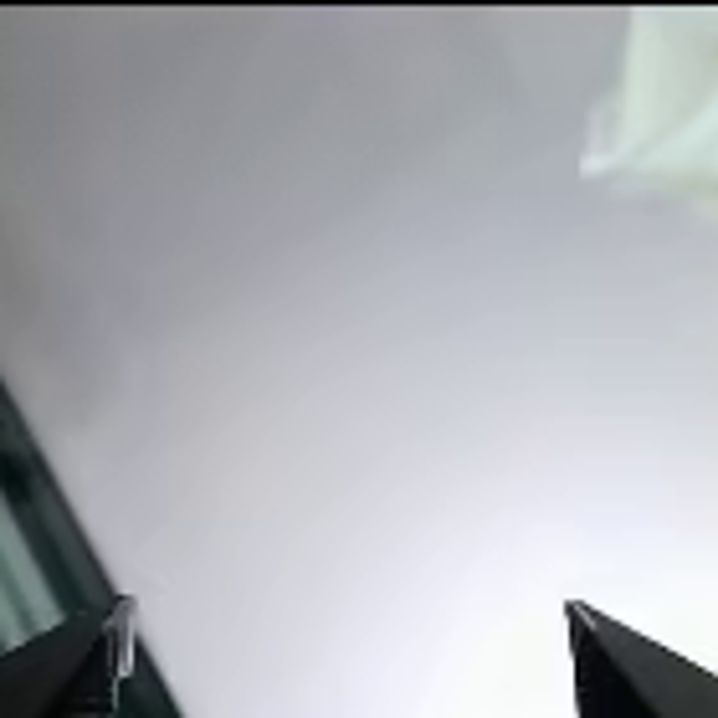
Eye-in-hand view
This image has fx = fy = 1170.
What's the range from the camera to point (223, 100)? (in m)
0.623

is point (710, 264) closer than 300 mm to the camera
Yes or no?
No

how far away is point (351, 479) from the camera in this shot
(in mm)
545

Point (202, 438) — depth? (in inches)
23.0

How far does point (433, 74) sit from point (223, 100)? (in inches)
4.7

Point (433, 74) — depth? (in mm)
562

